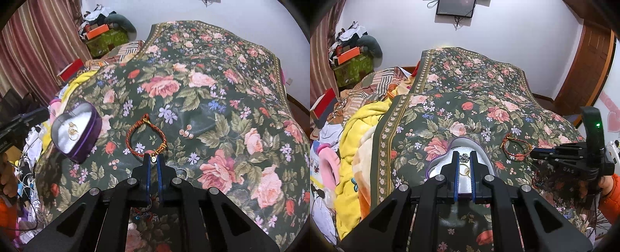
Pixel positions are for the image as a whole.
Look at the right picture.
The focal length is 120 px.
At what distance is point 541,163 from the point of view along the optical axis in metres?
0.226

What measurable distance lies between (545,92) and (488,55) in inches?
53.44

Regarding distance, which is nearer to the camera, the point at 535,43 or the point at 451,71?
the point at 451,71

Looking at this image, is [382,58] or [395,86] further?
[382,58]

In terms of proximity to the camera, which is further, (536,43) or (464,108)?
(536,43)

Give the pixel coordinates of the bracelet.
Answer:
(515,147)

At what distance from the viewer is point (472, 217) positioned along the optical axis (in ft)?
0.428

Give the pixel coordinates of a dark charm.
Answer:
(464,157)

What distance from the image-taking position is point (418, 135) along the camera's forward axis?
0.216 m

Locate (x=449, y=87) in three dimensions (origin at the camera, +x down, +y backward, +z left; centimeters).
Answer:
(-16.2, -49.9, 6.8)

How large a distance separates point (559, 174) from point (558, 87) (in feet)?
7.649

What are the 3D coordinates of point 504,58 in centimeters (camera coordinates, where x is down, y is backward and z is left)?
(-89.9, -136.4, -52.6)

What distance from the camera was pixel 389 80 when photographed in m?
0.718

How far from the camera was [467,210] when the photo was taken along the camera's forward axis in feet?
0.454

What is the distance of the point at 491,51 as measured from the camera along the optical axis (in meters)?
1.283

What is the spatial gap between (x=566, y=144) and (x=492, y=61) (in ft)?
2.370

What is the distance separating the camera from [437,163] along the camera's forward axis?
0.165m

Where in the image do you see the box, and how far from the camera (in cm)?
(484, 155), 18.3 cm

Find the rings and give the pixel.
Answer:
(465,171)

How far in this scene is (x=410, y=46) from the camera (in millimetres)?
1096

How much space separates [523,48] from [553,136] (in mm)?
1549
